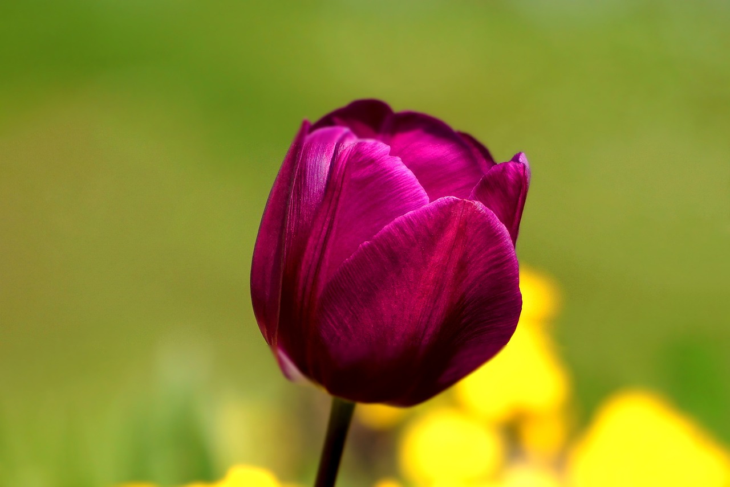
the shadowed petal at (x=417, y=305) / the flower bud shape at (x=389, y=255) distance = 1.2 centimetres.
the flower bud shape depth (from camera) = 25.0 centimetres.
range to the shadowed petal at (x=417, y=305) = 25.1 centimetres.
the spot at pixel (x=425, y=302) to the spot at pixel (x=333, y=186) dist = 3.0 centimetres.
